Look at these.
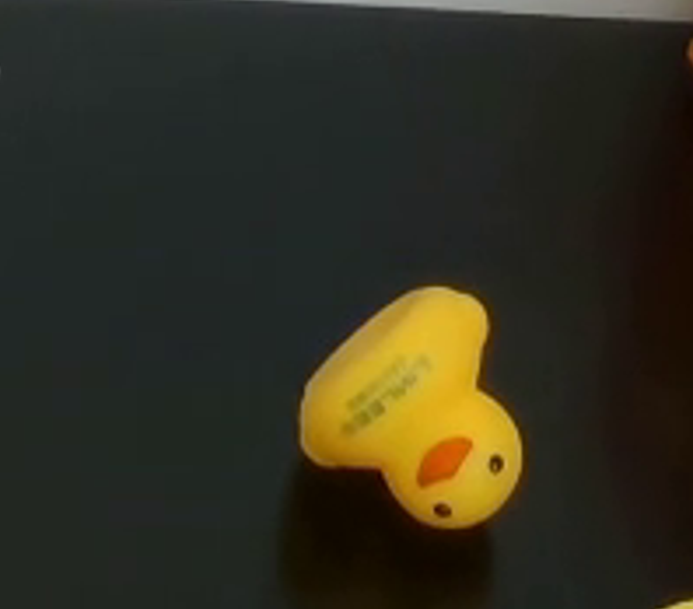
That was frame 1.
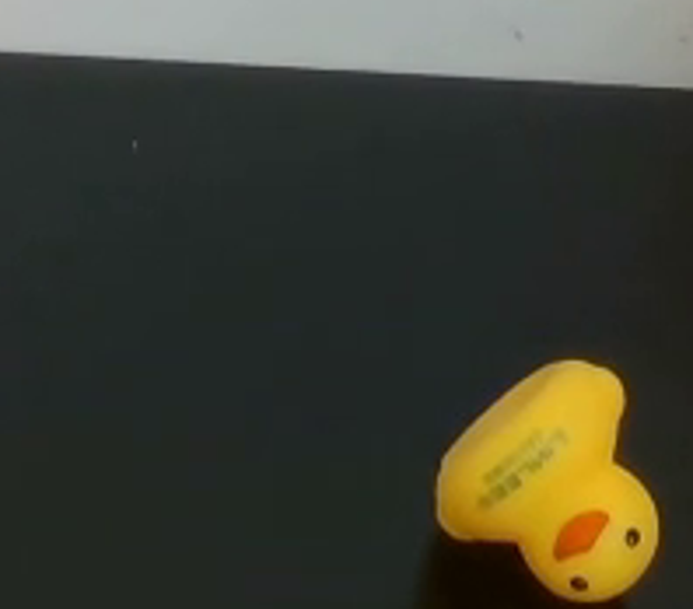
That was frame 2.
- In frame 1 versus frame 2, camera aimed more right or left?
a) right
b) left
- a
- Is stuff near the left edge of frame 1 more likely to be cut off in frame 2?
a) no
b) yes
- a
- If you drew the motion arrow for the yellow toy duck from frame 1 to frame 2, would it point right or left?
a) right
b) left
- a
